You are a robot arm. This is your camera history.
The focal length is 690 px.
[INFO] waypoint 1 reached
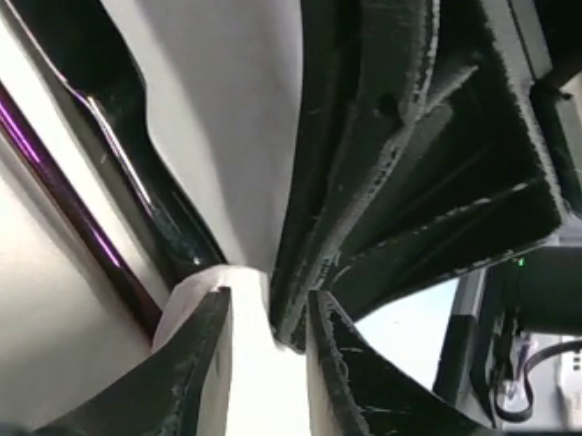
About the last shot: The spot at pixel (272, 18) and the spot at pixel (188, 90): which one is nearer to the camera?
spot at pixel (188, 90)
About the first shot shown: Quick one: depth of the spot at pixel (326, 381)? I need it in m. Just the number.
0.104
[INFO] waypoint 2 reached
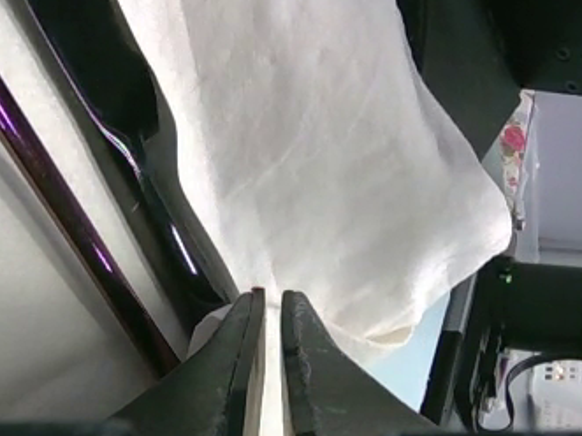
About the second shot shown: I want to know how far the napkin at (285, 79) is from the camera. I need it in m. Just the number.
0.159
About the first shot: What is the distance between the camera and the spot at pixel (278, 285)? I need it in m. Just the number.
0.181
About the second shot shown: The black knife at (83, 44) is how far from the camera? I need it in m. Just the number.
0.109
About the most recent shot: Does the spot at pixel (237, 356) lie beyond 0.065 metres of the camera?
Yes
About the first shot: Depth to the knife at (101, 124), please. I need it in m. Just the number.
0.129
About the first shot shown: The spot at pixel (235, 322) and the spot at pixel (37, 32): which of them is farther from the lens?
spot at pixel (235, 322)
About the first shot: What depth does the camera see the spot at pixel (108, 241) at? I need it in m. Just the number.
0.131
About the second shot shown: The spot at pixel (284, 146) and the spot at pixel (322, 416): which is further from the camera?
spot at pixel (284, 146)
